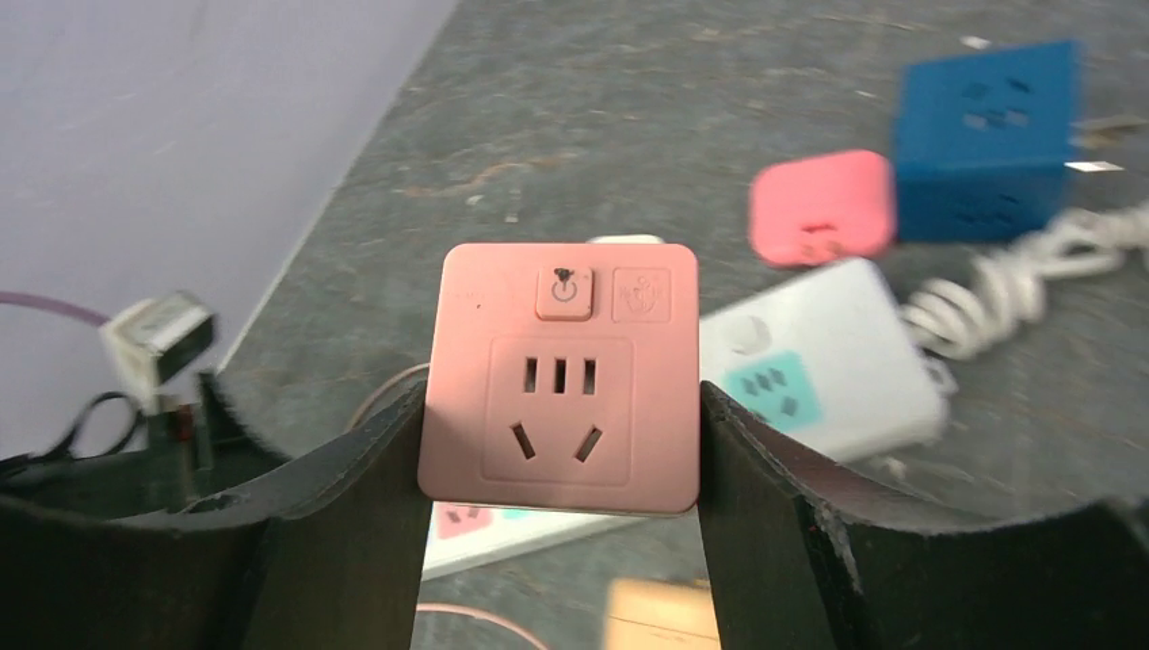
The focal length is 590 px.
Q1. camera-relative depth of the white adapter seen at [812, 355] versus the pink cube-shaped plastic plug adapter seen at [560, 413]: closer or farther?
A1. farther

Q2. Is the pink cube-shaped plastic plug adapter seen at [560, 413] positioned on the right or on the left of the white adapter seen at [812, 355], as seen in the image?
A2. left

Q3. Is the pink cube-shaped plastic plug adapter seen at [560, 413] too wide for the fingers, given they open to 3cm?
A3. yes

